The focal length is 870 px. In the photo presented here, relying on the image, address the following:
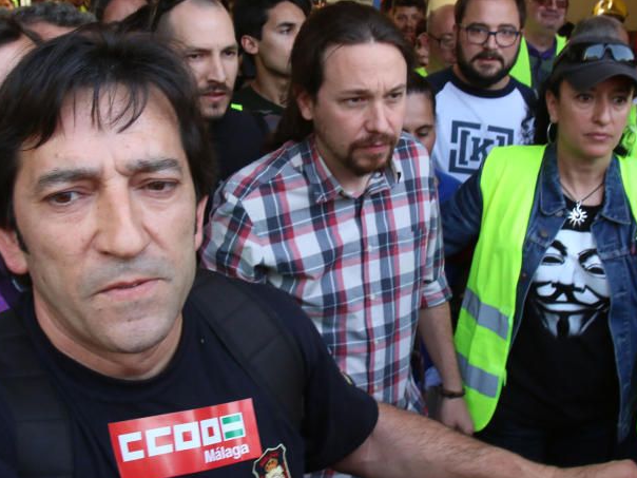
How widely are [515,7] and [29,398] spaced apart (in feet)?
11.7

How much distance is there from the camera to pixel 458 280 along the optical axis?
3.22 meters

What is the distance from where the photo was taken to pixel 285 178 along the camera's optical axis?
8.04ft

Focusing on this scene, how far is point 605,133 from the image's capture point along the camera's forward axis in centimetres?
260

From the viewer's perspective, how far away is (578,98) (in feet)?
8.85

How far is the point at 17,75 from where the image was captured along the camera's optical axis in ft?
4.67

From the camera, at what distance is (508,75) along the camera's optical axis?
428 centimetres

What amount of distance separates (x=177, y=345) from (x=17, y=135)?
0.42 metres

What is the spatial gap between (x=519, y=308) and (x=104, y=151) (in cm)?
161

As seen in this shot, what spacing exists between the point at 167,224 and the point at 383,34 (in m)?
1.38

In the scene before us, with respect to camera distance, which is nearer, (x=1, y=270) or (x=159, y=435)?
(x=159, y=435)

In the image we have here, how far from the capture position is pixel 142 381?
4.60 feet

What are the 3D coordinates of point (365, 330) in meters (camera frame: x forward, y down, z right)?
(2.48, 0.26, 0.13)

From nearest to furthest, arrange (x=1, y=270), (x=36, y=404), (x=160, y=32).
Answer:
(x=36, y=404) → (x=1, y=270) → (x=160, y=32)

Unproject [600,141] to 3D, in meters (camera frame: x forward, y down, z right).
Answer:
(2.60, -0.30, 0.86)

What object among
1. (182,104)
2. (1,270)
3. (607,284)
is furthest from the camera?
(607,284)

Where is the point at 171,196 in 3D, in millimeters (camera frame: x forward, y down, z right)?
(1447, -69, -239)

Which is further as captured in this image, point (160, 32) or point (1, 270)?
point (160, 32)

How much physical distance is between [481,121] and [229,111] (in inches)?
48.6

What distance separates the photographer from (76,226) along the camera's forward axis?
1350mm

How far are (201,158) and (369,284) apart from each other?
100cm

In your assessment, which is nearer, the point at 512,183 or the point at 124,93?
the point at 124,93

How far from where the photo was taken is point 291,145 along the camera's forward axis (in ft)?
8.56
